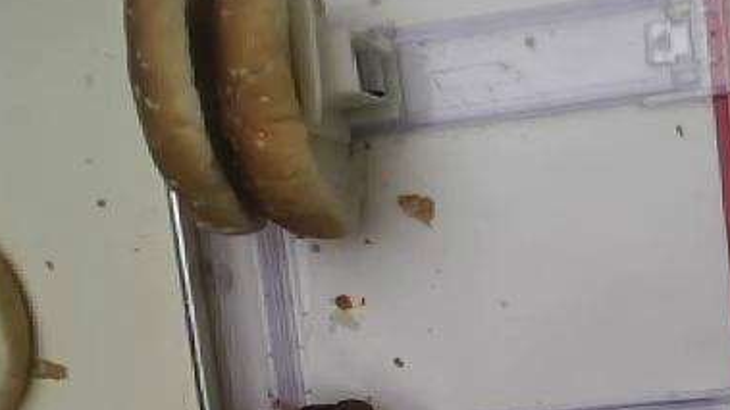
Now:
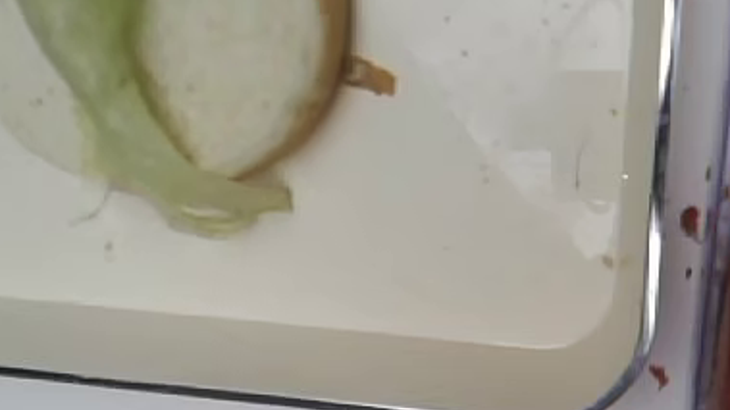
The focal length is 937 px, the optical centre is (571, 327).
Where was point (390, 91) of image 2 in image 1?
[64, 377]
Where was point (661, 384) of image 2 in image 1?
out of view
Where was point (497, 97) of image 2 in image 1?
[129, 368]
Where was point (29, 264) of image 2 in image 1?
out of view
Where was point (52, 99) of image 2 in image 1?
out of view
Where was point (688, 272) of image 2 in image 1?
out of view
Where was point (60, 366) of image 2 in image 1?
out of view
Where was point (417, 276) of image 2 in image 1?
out of view
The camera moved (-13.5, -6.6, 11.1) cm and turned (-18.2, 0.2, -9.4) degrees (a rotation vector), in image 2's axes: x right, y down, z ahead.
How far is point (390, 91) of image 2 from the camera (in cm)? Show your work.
Same point in image 1: (64, 377)
Lens distortion: small
Corrected for the turn = (64, 377) rotated by (18.2, -0.2, 9.4) degrees = (58, -16)
Shift in x = 58 - 390 = -332 px
Pixels from centre = 58 - 571 = -513 px
Depth = (focal length · move right - pixels from centre · move ahead) / shift = (937 · (-13.5) - (-513) · 11.1) / (-332) = (-12649.5 - (-5694.3)) / (-332) = -6955.2 / (-332) = 20.9 cm
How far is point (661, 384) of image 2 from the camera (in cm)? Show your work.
Same point in image 1: out of view, so can't triangulate
Depth ≈ 23.8 cm
